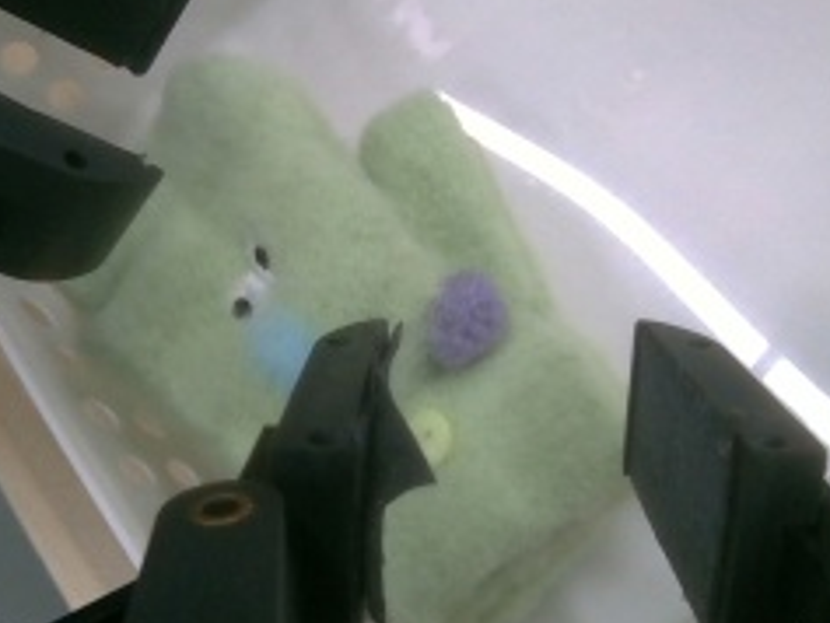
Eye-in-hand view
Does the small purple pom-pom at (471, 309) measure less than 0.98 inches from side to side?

yep

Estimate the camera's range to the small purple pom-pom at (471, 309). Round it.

14 centimetres

